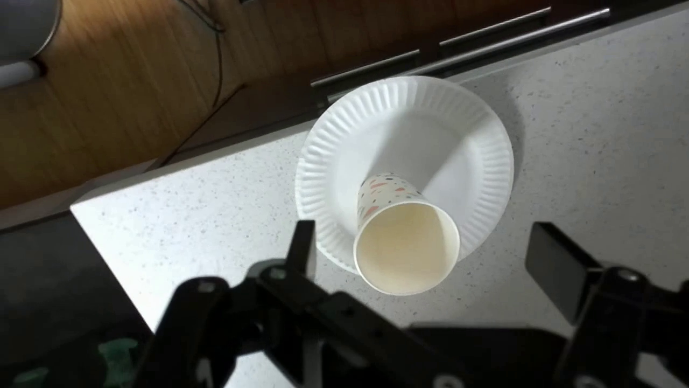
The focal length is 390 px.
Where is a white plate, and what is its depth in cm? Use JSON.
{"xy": [410, 127], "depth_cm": 39.5}
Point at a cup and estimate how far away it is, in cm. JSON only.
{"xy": [407, 233], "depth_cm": 36.2}
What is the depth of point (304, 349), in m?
0.096
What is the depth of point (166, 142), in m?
1.310
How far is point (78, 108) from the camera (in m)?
1.256
